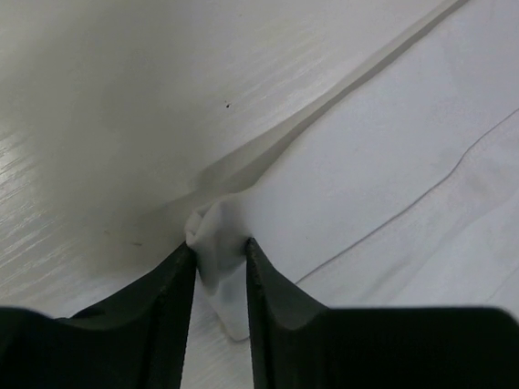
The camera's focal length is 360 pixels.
Query: Along the approach direction, how far is the white fabric near (x=352, y=179) past the fingertips?
Result: 34 millimeters
Query: What lateral offset do the fingertips have to make up to be aligned with the white fabric near (x=352, y=179)?
Result: 62 millimeters to the right
